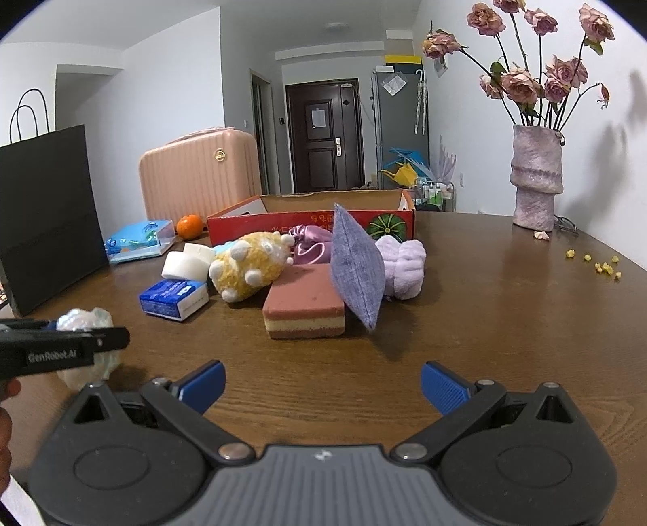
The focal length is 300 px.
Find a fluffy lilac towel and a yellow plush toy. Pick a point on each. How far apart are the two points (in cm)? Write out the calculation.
Fluffy lilac towel: pixel (405, 258), depth ≈ 30.7 cm
Yellow plush toy: pixel (259, 256), depth ≈ 28.3 cm
Difference across the image ≈ 14.7 cm
Depth difference = 30.7 − 28.3 = 2.4 cm
Distance = √(difference across the image² + depth difference²) = √(14.7² + 2.4²) = 14.9 cm
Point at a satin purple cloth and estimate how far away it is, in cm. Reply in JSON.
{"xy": [313, 247], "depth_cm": 35.0}
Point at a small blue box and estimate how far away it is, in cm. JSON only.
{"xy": [174, 300], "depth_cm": 29.7}
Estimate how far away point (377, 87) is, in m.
2.54
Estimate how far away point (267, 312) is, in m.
0.26
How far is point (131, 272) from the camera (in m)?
0.48
